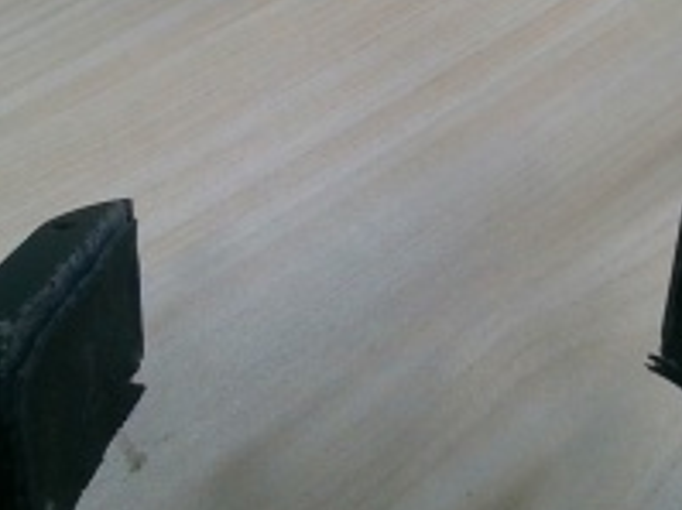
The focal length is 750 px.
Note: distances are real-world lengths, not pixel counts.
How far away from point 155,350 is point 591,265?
8.4cm

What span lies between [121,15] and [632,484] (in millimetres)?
152

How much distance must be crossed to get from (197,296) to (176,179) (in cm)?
2.8

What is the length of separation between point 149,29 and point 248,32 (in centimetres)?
2.5

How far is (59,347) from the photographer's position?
75mm

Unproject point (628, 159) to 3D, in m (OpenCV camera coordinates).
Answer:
(0.061, -0.020, 0.156)

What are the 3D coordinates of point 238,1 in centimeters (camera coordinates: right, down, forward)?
(-2.6, -6.4, 18.3)

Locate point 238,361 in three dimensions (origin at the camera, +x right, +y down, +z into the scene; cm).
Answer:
(-1.9, 1.9, 13.7)

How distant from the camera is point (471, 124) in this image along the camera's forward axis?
162 millimetres

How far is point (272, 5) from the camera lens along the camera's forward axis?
0.182 meters

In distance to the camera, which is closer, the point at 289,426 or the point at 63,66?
the point at 289,426

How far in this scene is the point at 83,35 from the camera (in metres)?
0.178

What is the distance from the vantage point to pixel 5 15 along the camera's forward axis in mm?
183

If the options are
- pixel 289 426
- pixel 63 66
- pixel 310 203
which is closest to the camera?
pixel 289 426

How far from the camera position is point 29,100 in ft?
0.553

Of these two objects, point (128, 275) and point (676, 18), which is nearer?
point (128, 275)

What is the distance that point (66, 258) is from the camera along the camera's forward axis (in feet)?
0.264

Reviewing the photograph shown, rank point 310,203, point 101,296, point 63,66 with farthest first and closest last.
1. point 63,66
2. point 310,203
3. point 101,296

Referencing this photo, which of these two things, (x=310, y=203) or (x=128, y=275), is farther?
(x=310, y=203)

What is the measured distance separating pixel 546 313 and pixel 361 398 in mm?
38

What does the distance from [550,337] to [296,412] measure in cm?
4.8

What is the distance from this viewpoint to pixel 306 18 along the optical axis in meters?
0.179

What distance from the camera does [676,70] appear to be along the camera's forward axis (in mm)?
168
